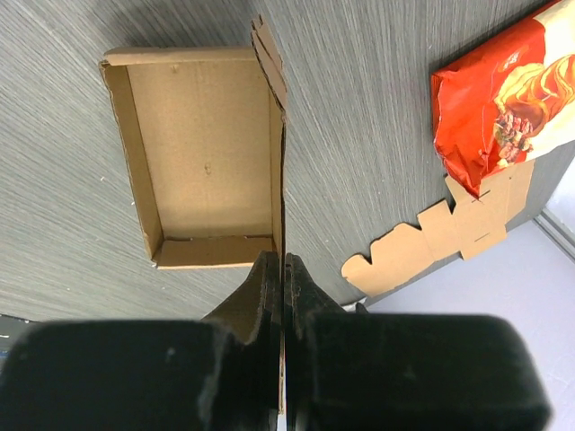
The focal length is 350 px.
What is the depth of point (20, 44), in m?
0.171
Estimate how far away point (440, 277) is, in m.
0.781
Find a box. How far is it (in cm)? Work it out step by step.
Position in the image: (200, 117)
Endpoints: (187, 49), (235, 265)
Apparent size = √((235 − 187)² + (265 − 49)²) = 221 px
Real size ≈ 13.3 cm
Depth = focal length × real size / apparent size = 350 × 13.3 / 221 = 21.1 cm
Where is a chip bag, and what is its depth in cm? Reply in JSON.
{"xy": [504, 107], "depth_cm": 34.6}
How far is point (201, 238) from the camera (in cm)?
24.6
